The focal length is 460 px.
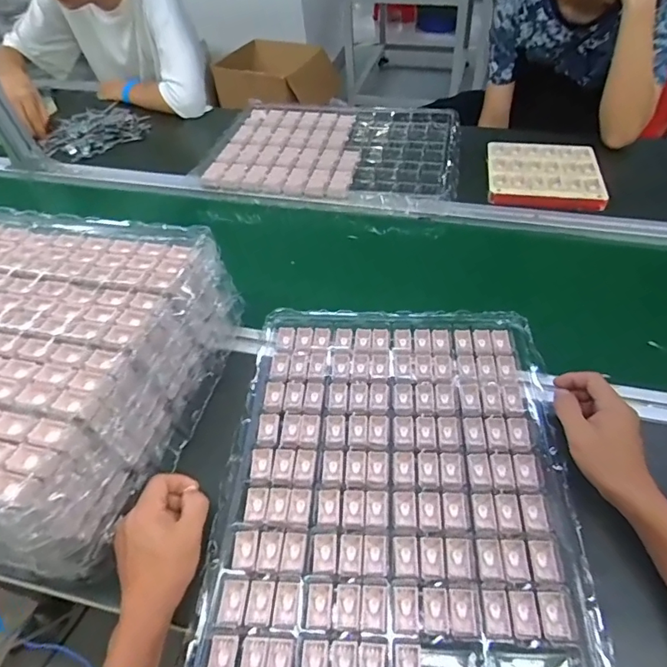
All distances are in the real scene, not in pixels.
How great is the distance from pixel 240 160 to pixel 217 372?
510 mm

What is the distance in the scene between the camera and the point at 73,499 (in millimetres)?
429

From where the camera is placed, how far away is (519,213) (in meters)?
0.768

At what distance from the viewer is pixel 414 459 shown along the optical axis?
514 millimetres

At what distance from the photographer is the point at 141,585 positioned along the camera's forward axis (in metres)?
0.431

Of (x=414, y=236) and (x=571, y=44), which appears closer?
(x=414, y=236)

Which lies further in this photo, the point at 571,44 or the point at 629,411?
the point at 571,44

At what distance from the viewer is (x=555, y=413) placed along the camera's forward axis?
49.3 cm

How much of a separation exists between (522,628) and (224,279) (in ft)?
1.644

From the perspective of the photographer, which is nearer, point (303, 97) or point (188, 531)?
point (188, 531)

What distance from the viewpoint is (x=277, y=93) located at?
216.6 centimetres

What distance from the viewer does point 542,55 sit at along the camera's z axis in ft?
3.409

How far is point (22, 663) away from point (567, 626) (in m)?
1.139

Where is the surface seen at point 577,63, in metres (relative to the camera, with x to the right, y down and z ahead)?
(0.570, -0.629, 0.979)

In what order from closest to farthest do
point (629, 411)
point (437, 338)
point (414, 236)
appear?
point (629, 411), point (437, 338), point (414, 236)

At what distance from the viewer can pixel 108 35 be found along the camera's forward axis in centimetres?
119.1

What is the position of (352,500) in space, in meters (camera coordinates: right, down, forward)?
(0.021, 0.173, 0.499)

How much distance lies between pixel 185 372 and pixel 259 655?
0.978 ft

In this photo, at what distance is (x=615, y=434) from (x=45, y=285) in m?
0.655

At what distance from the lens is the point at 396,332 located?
24.25 inches

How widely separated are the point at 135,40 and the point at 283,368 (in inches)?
42.17

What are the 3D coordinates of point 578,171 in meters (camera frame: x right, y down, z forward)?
(0.450, -0.298, 0.786)

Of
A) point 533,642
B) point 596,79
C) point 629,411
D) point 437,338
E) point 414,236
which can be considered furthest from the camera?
point 596,79
